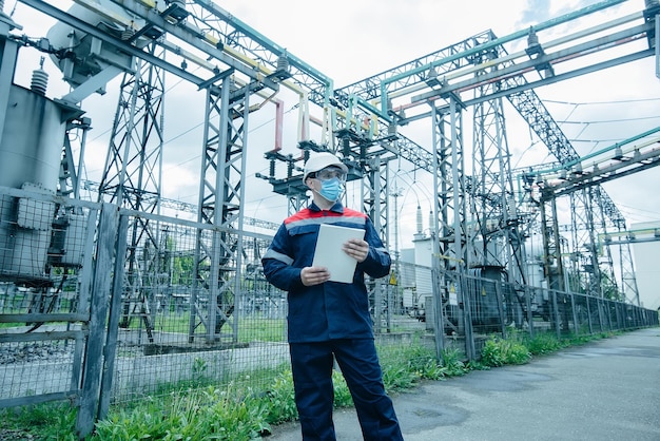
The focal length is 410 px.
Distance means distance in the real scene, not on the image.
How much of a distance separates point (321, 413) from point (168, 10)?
27.9 ft

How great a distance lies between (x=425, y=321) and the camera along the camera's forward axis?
325 inches

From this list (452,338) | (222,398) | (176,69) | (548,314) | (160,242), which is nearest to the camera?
(222,398)

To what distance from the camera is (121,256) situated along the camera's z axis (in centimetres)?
354

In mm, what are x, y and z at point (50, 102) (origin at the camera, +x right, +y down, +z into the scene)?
(-4189, -1759, 6129)

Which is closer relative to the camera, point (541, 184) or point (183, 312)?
point (183, 312)

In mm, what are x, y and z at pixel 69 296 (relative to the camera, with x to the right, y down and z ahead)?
(-2158, 632, 3387)

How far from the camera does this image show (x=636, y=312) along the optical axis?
2859cm

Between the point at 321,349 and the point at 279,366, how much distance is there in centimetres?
265

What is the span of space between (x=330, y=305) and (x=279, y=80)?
32.5 feet

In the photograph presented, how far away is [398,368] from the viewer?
5.81m

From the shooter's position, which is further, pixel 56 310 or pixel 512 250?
pixel 512 250

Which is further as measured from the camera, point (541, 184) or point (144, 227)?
point (541, 184)

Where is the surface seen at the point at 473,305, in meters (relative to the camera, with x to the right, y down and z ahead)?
(2.89, 1.70, 8.23)

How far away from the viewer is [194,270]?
407cm

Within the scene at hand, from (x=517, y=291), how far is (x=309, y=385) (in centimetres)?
1052

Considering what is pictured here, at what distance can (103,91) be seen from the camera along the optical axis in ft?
30.0

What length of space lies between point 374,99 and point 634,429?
16.4 meters

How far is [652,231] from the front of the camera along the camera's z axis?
131 ft

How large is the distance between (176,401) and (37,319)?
4.17 feet

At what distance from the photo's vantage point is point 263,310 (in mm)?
4555

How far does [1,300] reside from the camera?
2982mm

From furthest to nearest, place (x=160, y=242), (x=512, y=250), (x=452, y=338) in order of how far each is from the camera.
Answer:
(x=512, y=250) > (x=452, y=338) > (x=160, y=242)
